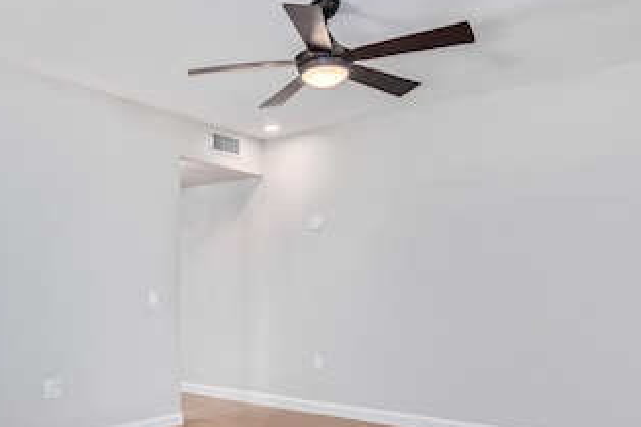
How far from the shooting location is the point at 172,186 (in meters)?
4.59

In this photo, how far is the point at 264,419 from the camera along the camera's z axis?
15.8ft

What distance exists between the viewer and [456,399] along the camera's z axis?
4.61m

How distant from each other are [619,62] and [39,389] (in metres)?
4.16

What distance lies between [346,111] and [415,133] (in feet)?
1.85

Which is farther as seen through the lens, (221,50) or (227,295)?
(227,295)

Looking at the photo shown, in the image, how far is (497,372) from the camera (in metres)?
4.50

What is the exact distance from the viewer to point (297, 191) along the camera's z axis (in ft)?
18.1

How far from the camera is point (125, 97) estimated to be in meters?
4.25

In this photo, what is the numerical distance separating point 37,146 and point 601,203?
364cm

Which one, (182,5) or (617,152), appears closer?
(182,5)

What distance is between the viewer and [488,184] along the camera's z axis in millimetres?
4710

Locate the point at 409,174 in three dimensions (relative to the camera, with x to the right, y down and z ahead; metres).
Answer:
(0.65, -0.28, 5.02)

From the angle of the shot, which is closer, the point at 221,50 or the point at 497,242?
the point at 221,50

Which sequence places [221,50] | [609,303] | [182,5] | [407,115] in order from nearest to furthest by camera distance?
[182,5], [221,50], [609,303], [407,115]

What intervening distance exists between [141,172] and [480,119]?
251 cm

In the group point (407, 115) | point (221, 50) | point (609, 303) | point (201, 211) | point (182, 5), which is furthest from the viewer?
point (201, 211)

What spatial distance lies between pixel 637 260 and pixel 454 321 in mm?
1201

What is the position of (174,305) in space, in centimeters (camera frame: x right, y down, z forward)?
(-115, 72, 454)

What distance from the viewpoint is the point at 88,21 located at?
10.0ft

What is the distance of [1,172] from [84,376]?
4.78 feet

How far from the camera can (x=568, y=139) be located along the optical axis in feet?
14.6

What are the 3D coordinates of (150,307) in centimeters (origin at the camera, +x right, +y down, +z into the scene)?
(-129, 71, 433)
